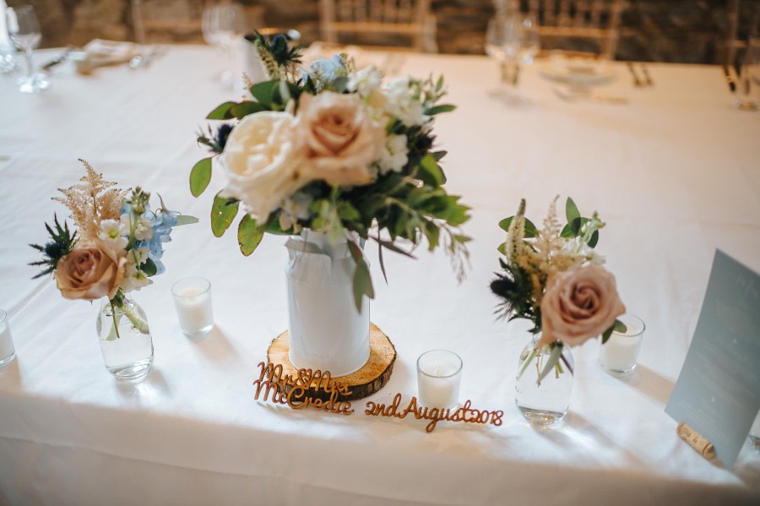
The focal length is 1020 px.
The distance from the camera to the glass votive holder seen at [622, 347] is 1.28 m.
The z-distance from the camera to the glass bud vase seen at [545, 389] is 1.21 m.
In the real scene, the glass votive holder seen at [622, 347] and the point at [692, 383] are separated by 0.11 m, point to point.
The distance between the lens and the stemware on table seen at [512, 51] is 2.27 m.
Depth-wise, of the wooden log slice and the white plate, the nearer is the wooden log slice.
